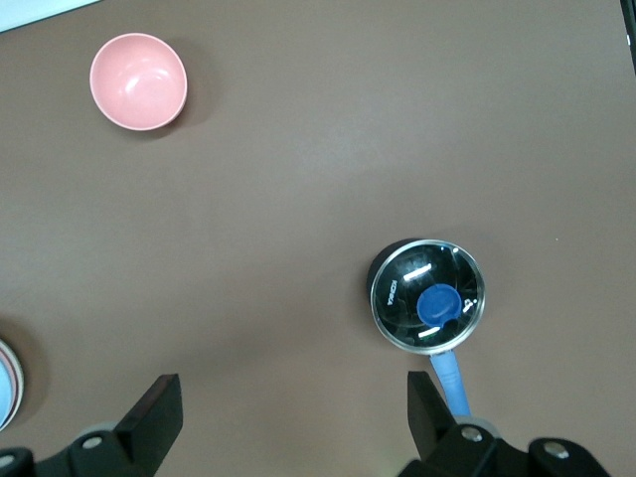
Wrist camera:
1. Determine whether point (418, 83) is positioned at a distance of less than 0.3 m from the camera. Format: JSON
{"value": false}
2. Estimate how far from the lens point (189, 332) is. (in m) Format: JSON
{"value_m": 0.645}
3. What's the camera depth reading for point (570, 68) in m? Format: JSON
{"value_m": 0.620}
